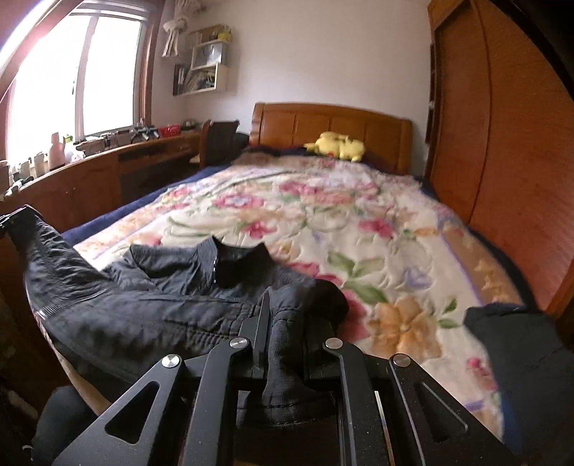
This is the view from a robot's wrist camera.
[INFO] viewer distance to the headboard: 1.78 m
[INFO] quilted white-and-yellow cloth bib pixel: no quilted white-and-yellow cloth bib visible
